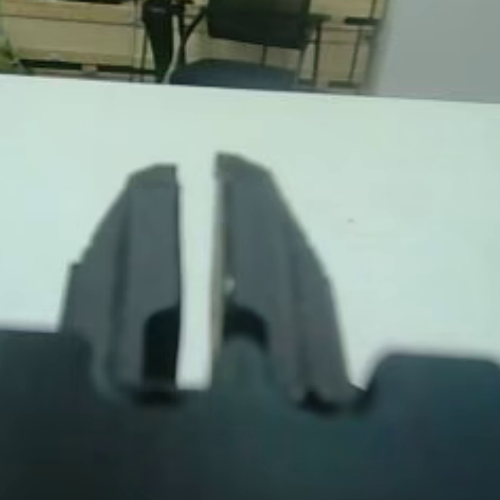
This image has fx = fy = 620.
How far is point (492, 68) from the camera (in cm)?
292.6
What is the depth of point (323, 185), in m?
0.460
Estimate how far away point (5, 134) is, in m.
0.514
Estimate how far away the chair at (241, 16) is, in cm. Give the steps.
True size ~ 78.2 cm
Opposite edges: (143, 16), (318, 16)
Size in pixels = 318 - 143 = 175 px
Distance = focal length * true size / size in pixels = 620 * 78.2 / 175 = 277.1 cm
